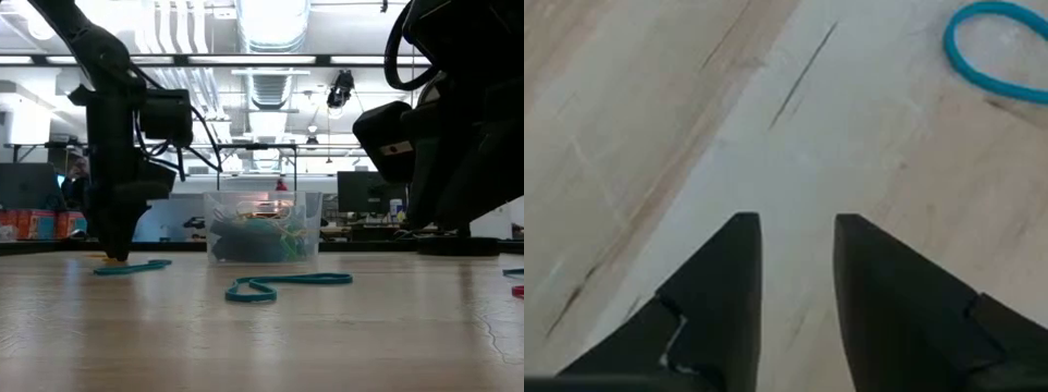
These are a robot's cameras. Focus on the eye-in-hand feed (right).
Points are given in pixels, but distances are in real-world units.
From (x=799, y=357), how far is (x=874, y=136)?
5.7cm

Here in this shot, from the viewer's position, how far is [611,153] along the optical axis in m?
0.153

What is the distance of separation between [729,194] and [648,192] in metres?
0.019

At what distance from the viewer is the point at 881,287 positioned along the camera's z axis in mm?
83

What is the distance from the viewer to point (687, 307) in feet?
0.236

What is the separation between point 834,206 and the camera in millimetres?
155

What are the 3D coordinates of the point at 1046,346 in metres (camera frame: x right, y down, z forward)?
(0.026, 0.015, 0.067)

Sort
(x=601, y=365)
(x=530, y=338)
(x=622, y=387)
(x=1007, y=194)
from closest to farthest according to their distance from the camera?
(x=622, y=387) → (x=601, y=365) → (x=530, y=338) → (x=1007, y=194)

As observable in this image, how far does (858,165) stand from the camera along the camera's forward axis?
0.521ft

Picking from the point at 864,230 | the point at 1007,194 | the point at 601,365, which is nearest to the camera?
the point at 601,365

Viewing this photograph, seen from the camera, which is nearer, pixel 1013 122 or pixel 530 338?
pixel 530 338

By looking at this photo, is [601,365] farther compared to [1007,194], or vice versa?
[1007,194]

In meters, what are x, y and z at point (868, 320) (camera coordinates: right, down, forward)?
(0.011, 0.017, 0.090)

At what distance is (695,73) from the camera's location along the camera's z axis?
0.536 ft

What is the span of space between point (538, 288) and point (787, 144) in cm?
6.7

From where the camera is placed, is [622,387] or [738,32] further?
[738,32]

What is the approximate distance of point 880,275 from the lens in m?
0.084

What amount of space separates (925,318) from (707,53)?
112mm

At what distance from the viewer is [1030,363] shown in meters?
0.064

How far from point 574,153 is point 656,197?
23 millimetres

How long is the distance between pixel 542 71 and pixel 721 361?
122 mm

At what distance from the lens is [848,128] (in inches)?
6.39

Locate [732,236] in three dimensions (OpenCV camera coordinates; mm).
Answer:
(-8, 6, 95)
